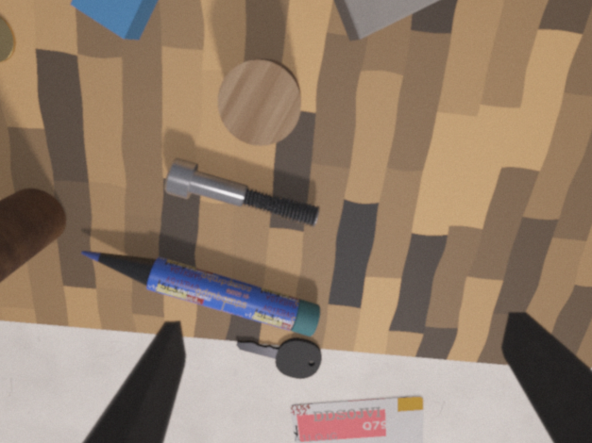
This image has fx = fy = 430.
distance camera point column 208, row 216
Report lengths in metres.
Answer:
0.233 metres
Distance from camera to the card at column 360, row 422 minus distance to the marker at column 215, row 291: what is it? Report lengths in metres.
Answer:
0.056 metres
What is the depth value of the bolt at column 234, row 193? Report lengths in metres.
Answer:
0.212 metres
Tell me how far it is between the marker at column 215, row 291 and the card at column 360, row 422. Report lengths in metres.
Answer:
0.140 metres
